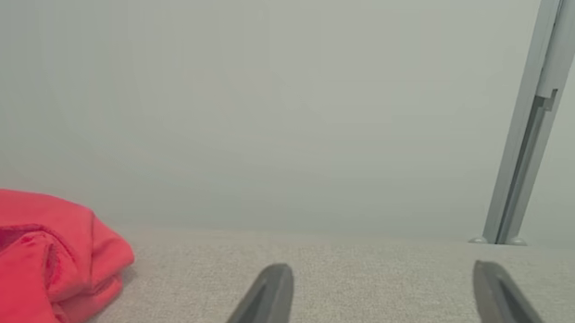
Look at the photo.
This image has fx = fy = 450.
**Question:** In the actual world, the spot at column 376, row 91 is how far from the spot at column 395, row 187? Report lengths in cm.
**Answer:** roughly 15 centimeters

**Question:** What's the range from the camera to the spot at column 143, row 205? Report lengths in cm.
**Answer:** roughly 75 centimeters

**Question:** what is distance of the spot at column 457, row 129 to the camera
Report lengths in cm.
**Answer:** roughly 69 centimeters

